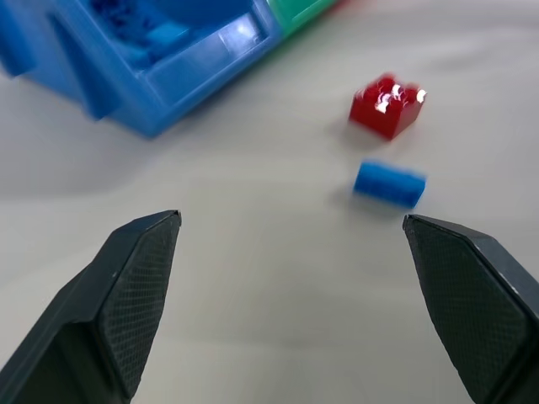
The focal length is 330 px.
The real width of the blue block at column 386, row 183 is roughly 16 millimetres.
